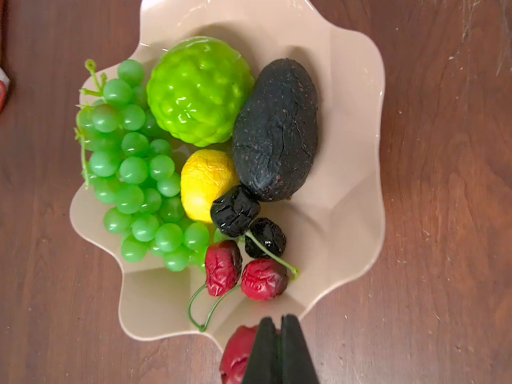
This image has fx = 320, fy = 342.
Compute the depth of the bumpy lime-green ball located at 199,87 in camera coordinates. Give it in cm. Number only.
21.3
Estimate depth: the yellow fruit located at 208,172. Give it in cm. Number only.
22.9
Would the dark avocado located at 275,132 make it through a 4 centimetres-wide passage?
No
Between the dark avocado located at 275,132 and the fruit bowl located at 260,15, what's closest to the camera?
dark avocado
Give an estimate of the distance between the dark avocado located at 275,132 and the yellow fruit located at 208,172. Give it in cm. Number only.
6.1
